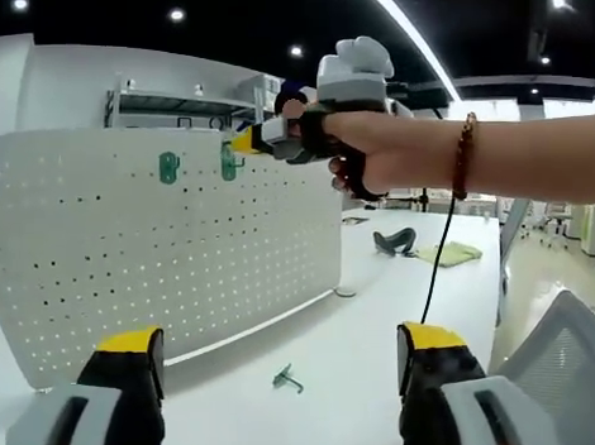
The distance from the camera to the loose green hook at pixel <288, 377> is 35.6 cm.
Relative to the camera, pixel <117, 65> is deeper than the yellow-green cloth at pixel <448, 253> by 106.6 cm.
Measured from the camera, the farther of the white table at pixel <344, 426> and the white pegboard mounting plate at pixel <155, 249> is the white pegboard mounting plate.
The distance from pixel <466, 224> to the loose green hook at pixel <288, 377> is 149.2 cm.
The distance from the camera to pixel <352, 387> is 33.3 cm.
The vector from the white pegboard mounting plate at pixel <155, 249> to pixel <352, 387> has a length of 34.7 cm.
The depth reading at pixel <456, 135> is 15.1 cm.
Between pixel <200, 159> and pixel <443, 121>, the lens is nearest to pixel <443, 121>.
